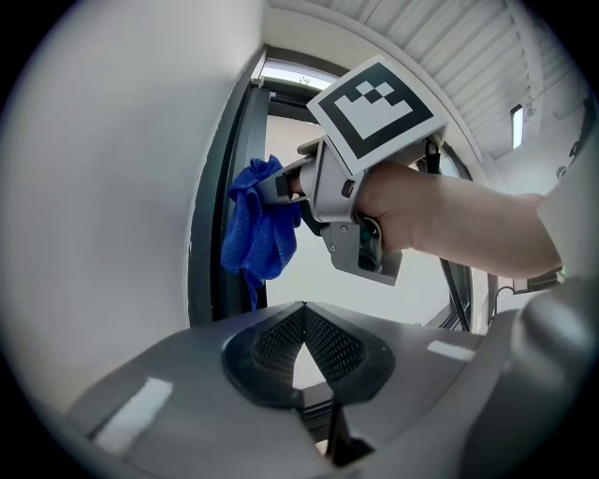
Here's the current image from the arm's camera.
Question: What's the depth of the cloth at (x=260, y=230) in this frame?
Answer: 14.7 cm

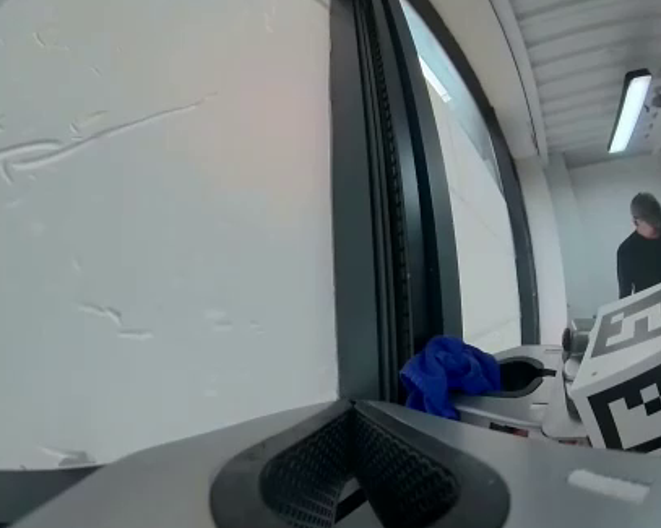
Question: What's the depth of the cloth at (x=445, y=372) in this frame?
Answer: 16.7 cm

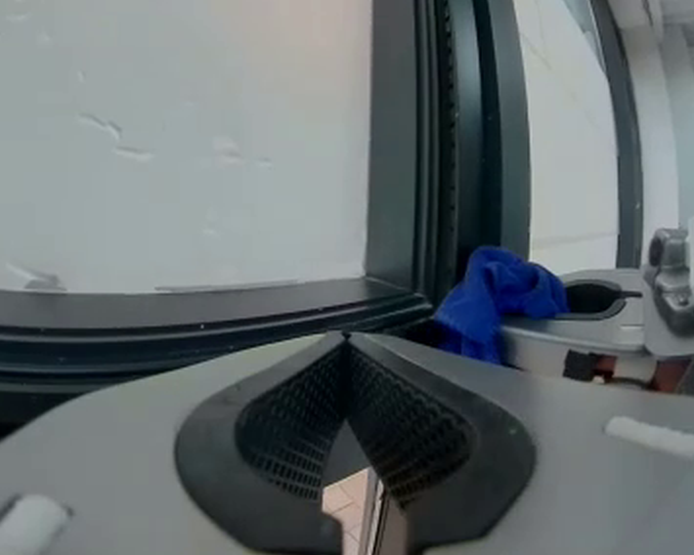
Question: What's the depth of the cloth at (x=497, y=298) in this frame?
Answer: 16.5 cm

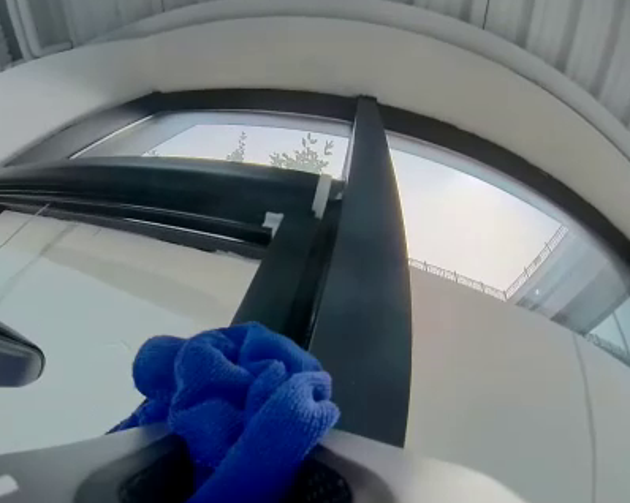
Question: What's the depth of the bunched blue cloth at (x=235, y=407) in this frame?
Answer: 7.2 cm

